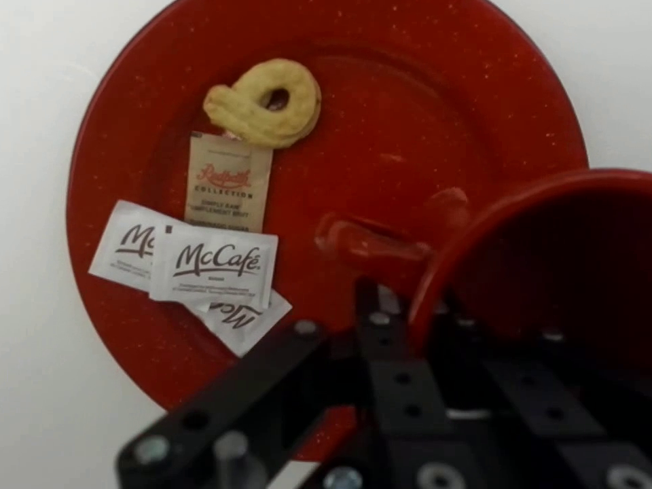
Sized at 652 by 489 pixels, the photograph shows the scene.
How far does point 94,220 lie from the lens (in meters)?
0.25

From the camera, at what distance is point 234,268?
0.27 metres

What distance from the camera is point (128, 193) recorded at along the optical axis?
24.8 centimetres

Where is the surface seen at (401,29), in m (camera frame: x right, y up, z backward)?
(0.035, 0.099, -0.233)

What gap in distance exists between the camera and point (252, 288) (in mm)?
273

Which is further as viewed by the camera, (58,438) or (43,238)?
(58,438)

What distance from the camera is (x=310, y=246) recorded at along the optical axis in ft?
0.89

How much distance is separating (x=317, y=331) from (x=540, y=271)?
11.8 centimetres

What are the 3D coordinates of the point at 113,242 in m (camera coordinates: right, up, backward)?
(-0.109, 0.001, -0.252)

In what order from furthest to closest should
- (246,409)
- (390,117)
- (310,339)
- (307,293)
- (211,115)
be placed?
1. (307,293)
2. (390,117)
3. (211,115)
4. (310,339)
5. (246,409)

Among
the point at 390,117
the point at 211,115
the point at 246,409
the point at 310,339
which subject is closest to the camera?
the point at 246,409

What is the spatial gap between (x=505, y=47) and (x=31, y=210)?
0.25m

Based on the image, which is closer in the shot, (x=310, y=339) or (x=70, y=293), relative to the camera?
(x=310, y=339)

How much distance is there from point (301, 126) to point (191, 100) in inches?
2.18

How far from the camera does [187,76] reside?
23.6 cm

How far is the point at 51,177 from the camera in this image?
0.837 ft

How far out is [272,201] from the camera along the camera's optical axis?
0.27m

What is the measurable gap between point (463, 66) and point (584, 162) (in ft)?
0.25

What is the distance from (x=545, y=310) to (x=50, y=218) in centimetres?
24.5

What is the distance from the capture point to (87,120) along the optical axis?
0.23 m

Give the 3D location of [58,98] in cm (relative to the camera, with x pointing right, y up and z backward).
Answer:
(-13.5, 7.4, -24.6)

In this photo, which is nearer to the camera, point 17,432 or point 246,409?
point 246,409

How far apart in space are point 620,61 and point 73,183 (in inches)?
11.00
